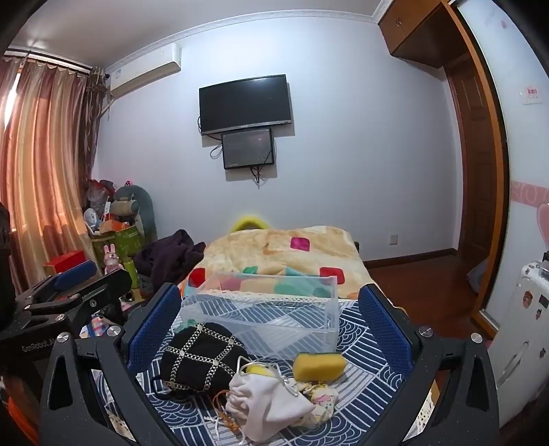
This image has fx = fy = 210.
which is deeper the surface at (231, 169) or the surface at (314, 403)
The farther one is the surface at (231, 169).
Give the depth of the surface at (351, 139) relative to the camera. No need to be exact.
The depth is 5 ft.
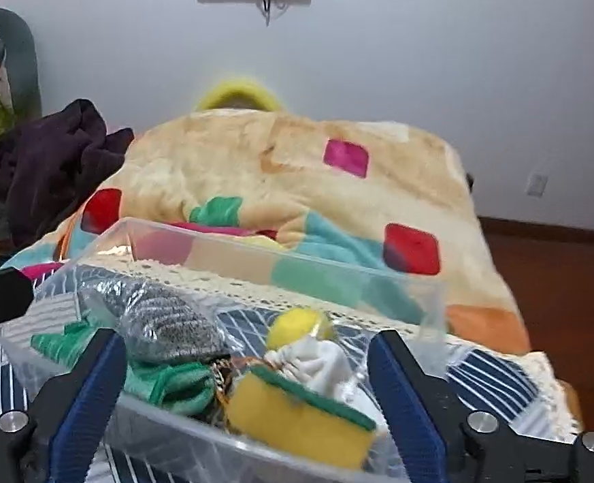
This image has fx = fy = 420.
which is deeper the surface at (408, 39) or the surface at (107, 458)
The farther one is the surface at (408, 39).
Give the depth of the surface at (552, 331) relative to the camera. No need to be exact.
The depth is 4 ft.
